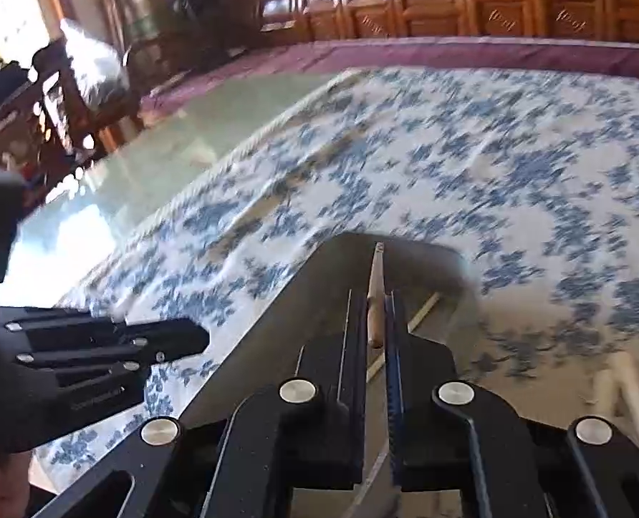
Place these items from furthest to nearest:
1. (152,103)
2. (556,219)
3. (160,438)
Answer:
(152,103) > (556,219) > (160,438)

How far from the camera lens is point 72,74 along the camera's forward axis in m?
1.175

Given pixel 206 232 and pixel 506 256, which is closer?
pixel 506 256

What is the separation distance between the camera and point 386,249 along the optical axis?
1.083ft

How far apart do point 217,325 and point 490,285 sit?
0.233m

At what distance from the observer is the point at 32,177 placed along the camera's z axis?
1233mm

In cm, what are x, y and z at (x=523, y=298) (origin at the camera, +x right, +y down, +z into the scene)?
(15.1, 3.3, 30.6)

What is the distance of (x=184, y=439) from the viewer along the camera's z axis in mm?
72

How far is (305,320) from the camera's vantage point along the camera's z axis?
1.091 ft

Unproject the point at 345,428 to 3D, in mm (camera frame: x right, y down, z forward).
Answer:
(4, 32, 78)

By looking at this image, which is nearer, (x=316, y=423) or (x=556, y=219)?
(x=316, y=423)

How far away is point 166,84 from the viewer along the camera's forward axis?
1.640 meters

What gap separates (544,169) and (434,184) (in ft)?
0.395

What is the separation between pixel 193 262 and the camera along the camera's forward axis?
0.460 meters

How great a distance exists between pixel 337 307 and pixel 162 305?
182mm

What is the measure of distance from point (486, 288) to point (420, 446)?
278 millimetres

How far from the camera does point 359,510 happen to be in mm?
185

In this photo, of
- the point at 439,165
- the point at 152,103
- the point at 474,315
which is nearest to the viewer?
the point at 474,315

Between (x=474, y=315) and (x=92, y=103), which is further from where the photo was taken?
(x=92, y=103)

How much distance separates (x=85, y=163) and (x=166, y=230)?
983 millimetres

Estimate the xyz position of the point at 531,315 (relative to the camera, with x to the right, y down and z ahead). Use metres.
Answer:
(0.151, 0.044, 0.292)

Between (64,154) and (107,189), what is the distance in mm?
645

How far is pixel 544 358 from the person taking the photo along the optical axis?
264 millimetres
